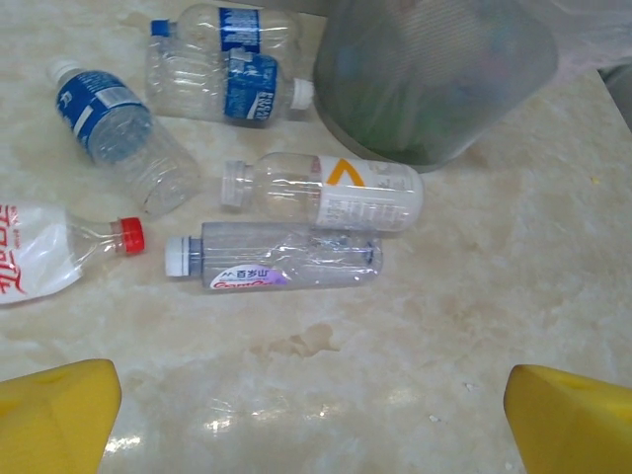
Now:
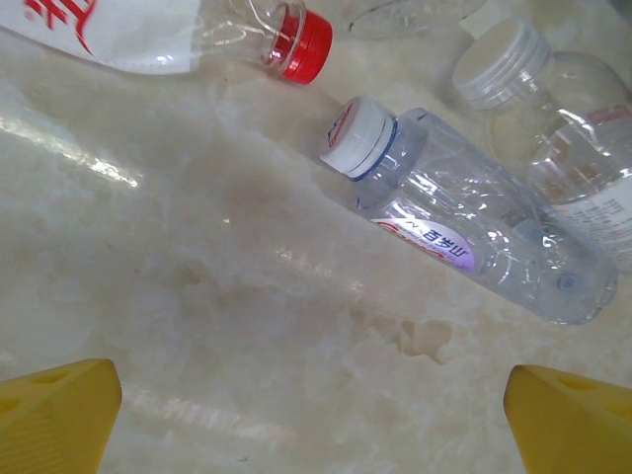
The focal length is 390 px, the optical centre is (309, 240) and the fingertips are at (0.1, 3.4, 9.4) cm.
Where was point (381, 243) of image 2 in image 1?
[243, 300]
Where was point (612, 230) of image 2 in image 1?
[351, 213]
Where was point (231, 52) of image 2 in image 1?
[97, 257]
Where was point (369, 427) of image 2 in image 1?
[316, 419]
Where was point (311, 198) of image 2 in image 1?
[185, 301]
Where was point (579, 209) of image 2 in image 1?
[325, 215]
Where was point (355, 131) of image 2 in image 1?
[168, 252]
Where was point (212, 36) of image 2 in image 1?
[81, 254]
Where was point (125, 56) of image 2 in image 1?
[45, 285]
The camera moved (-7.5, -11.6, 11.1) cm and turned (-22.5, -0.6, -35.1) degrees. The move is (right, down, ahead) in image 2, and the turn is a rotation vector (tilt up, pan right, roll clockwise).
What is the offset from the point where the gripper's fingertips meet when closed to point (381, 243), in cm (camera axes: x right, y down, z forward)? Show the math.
In image 1: (243, 300)
Lens distortion: small
Corrected for the turn = (243, 300) rotated by (22.5, 0.6, 35.1) degrees = (269, 104)
Disparity in y = 104 - 243 = -139 px
Pixels from centre = 104 - 240 = -136 px
Depth = (focal length × move down - pixels from centre × move ahead) / disparity = (390 × (-11.6) - (-136) × 11.1) / (-139) = (-4524 - (-1509.6)) / (-139) = -3014.4 / (-139) = 21.7 cm
Right of the camera = (x - centre x) × depth / focal length = (381 - 309) × 21.7 / 390 = 4.0 cm
Down from the camera = (y - centre y) × depth / focal length = (243 - 240) × 21.7 / 390 = 0.2 cm
Offset = (right, down, depth) - fingertips = (4.0, 0.2, 21.7) - (0.1, 3.4, 9.4) = (3.9, -3.2, 12.3) cm
If I closed now, would that point be between the fingertips? no
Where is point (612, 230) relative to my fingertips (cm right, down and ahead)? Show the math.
In image 1: (351, 213)
Lens distortion: small
Corrected for the turn = (351, 213) rotated by (22.5, 0.6, 35.1) degrees = (417, 92)
Disparity in x = 417 - 612 = -195 px
Pixels from centre = 417 - 309 = 108 px
Depth = (focal length × move right - pixels from centre × move ahead) / disparity = (390 × (-7.5) - 108 × 11.1) / (-195) = (-2925 - 1198.8) / (-195) = -4123.8 / (-195) = 21.1 cm
Right of the camera ≈ 16.7 cm
Down from the camera ≈ -0.5 cm
Offset = (right, down, depth) - fingertips = (16.7, -0.5, 21.1) - (0.1, 3.4, 9.4) = (16.6, -3.9, 11.7) cm
If I closed now, would that point be between the fingertips? no
